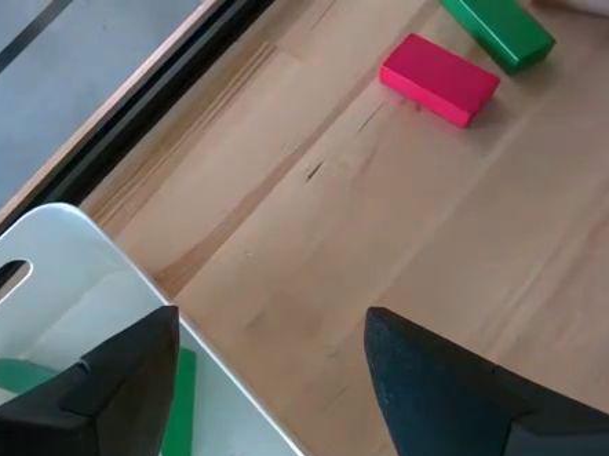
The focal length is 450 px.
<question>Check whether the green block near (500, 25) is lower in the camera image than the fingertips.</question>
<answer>No.</answer>
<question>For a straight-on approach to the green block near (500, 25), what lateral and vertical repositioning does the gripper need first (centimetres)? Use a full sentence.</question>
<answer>To line the gripper up with the green block near (500, 25), it should move 14.3 cm right and 9.2 cm up.</answer>
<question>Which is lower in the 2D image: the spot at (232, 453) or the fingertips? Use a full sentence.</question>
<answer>In the 2D image, the spot at (232, 453) appears lower than the fingertips.</answer>
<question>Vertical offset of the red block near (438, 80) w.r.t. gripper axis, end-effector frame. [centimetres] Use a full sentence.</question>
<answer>Viewed through the wrist-mounted camera, the red block near (438, 80) is displaced vertically from the gripper's boresight by 6.1 cm up.</answer>
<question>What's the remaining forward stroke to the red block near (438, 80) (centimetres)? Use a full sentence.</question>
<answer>In the pointing direction, the distance still to close between the jaws and the red block near (438, 80) is 17.9 cm.</answer>
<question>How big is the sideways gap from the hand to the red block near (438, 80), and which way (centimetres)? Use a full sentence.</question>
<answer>Laterally, the red block near (438, 80) lies away from the gripper tips by 10.5 cm right.</answer>
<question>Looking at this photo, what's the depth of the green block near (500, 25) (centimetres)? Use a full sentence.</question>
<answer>The green block near (500, 25) lies at roughly 26.0 cm from the camera.</answer>
